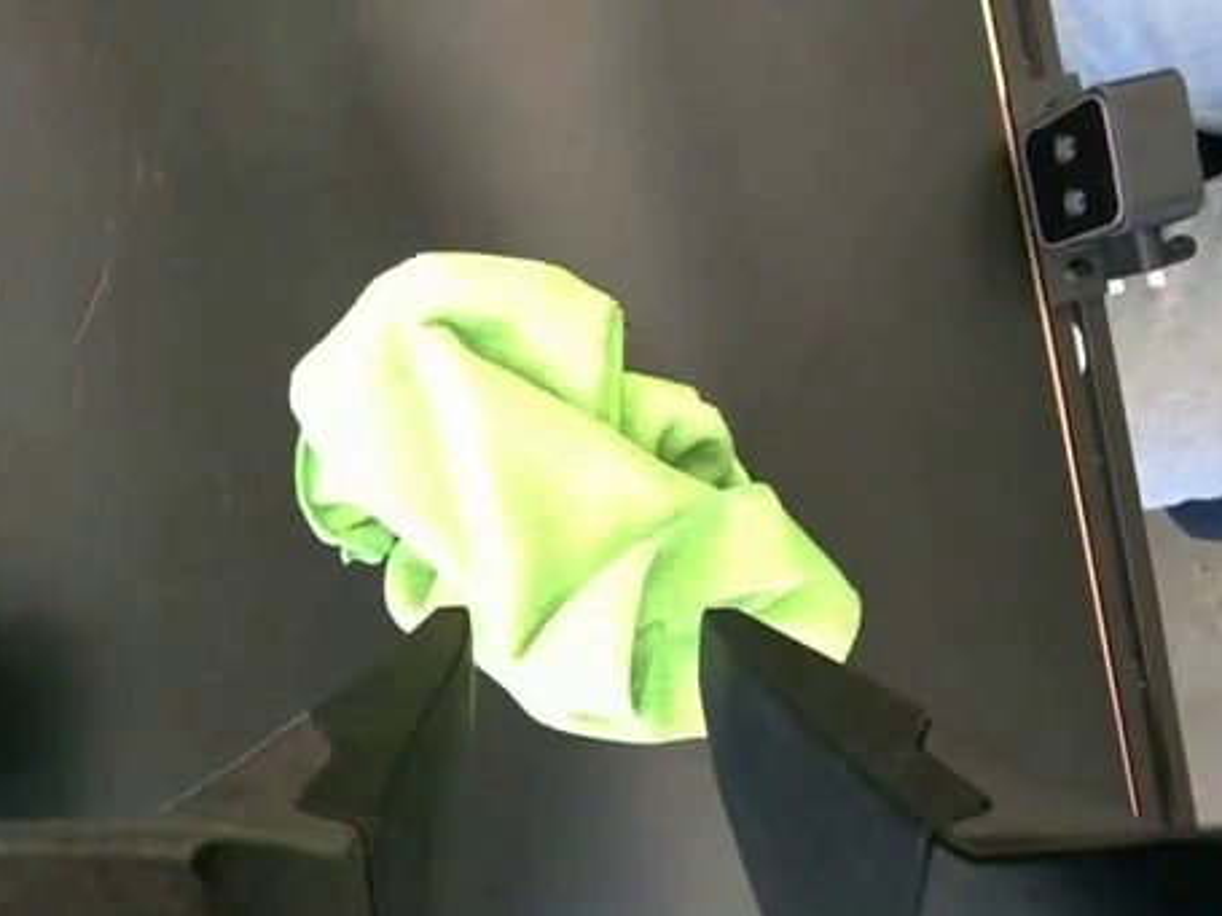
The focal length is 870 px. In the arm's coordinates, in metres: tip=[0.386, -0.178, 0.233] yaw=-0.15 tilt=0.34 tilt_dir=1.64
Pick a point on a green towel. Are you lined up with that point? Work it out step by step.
Green towel: at (517, 471)
Going straight down, the gripper lands at: (584, 543)
Error right in the picture ≈ -0.022 m
Error up in the picture ≈ 0.023 m
Picture right, in the arm's axes = (cos(yaw), sin(yaw)) = (cos(-0.15), sin(-0.15)) = (0.989, -0.149)
Picture up, in the arm's axes = (-sin(yaw), cos(yaw)) = (0.149, 0.989)
Move = error right × picture right + error up × picture up = -0.022 × (0.989, -0.149) + 0.023 × (0.149, 0.989) = (-0.018, 0.026) m
New position = tip + move = (0.386, -0.178) + (-0.018, 0.026) = (0.368, -0.152) m
Length of the move = √((-0.018)² + 0.026²) = 0.032 m
Lined up (within 0.02 m)? 0.032 ≥ 0.02, so no
